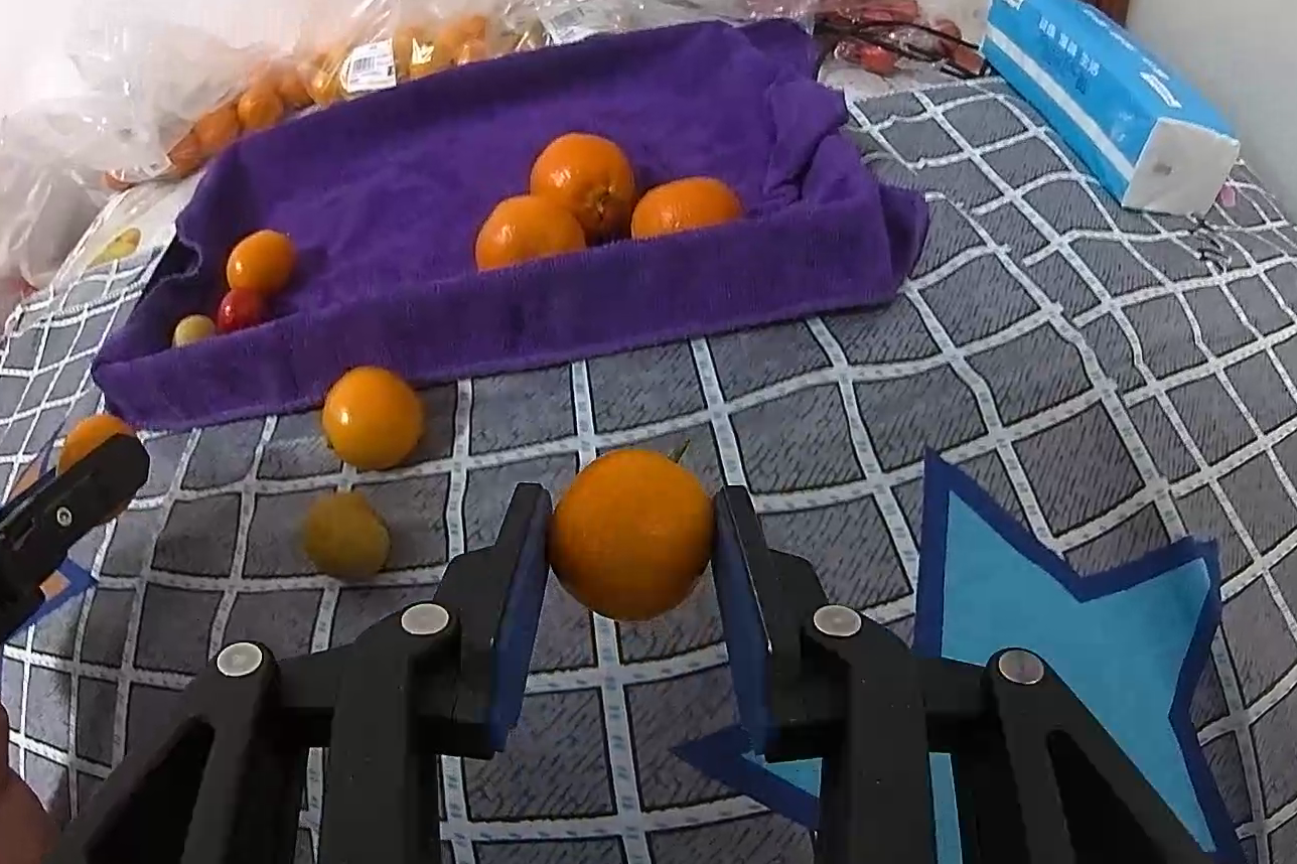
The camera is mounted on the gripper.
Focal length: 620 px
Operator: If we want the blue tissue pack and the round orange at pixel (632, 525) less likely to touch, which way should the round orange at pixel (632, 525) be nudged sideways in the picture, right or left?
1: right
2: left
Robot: 2
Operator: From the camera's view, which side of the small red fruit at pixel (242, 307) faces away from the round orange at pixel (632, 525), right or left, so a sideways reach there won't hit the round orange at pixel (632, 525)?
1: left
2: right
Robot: 1
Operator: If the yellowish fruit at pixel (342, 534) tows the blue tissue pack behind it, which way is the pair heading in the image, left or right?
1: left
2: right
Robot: 1
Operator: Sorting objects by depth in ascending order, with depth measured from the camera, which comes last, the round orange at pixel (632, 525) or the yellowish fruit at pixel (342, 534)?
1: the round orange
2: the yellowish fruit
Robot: 2
